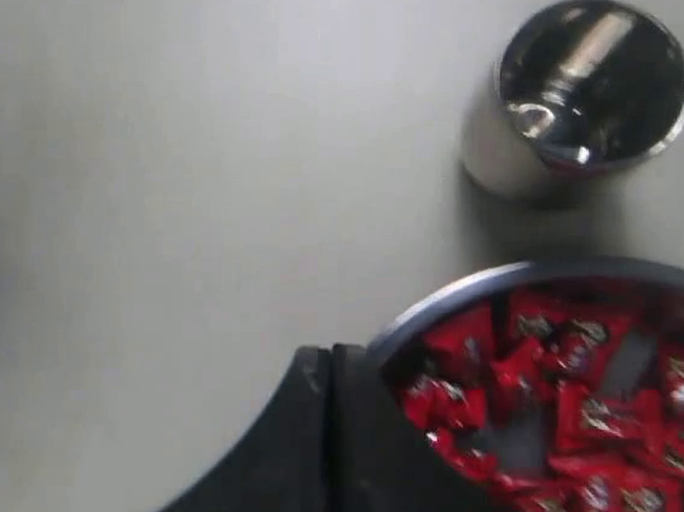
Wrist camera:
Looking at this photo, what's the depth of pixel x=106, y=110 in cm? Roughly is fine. 31
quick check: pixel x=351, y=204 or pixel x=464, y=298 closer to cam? pixel x=464, y=298
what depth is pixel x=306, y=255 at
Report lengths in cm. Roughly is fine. 29
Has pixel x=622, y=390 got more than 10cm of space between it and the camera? yes
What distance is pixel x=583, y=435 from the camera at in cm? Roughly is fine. 25
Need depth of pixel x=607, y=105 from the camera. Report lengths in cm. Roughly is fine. 24
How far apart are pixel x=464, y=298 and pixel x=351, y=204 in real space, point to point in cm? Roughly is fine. 8
